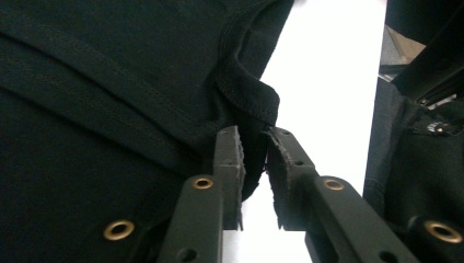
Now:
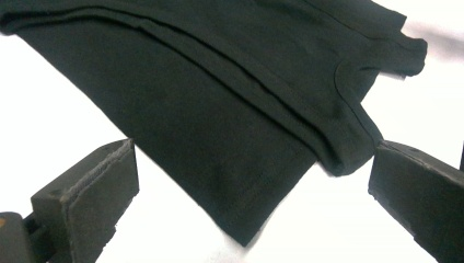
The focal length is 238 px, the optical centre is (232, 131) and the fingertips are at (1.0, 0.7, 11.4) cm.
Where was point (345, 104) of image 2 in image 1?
[218, 99]
